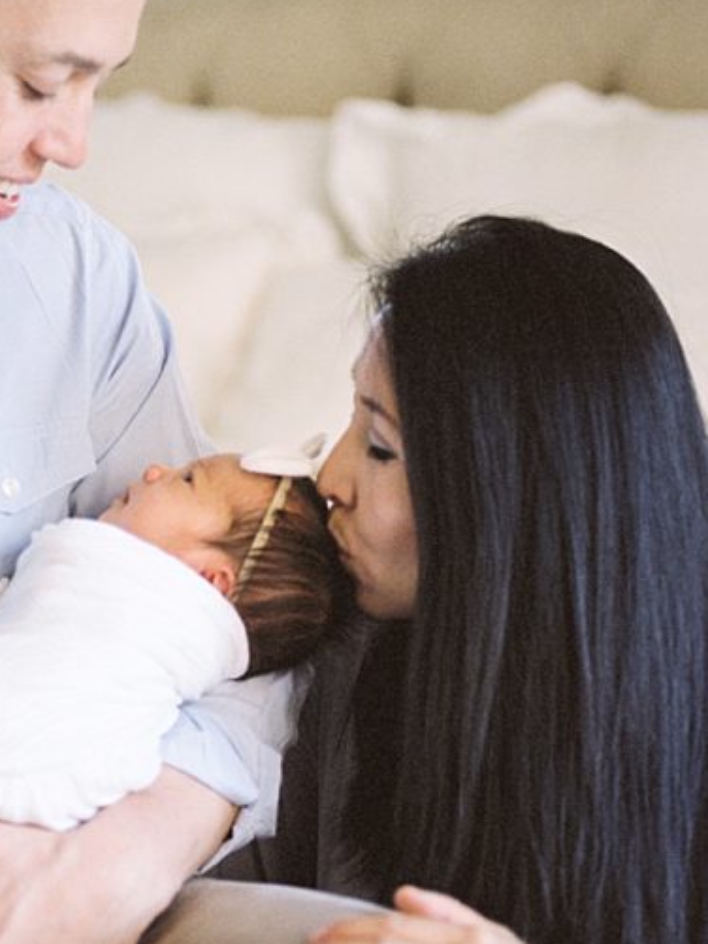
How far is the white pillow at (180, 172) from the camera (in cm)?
260.2
